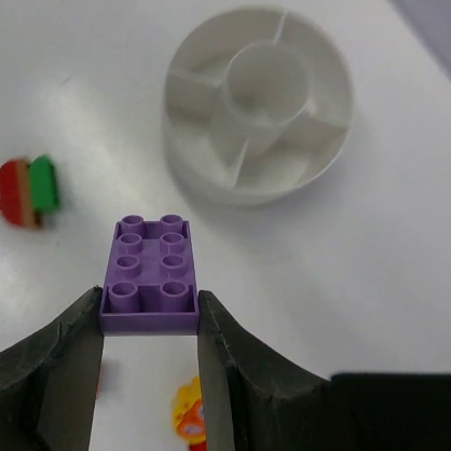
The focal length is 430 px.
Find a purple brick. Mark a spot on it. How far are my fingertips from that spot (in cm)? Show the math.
Where the fingertips would meet: at (149, 298), depth ≈ 14.9 cm
Purple brick: at (149, 264), depth ≈ 15.4 cm
Ahead = object depth - fingertip depth = 15.4 - 14.9 = 0.5 cm
Right of the fingertips ≈ 0.0 cm
Down from the fingertips ≈ -1.2 cm
Distance = sqrt(ahead^2 + right^2 + down^2) = sqrt(0.5^2 + 0.0^2 + (-1.2)^2) = 1.3 cm
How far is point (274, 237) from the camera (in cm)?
41.2
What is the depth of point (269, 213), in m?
0.41
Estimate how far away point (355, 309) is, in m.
0.41
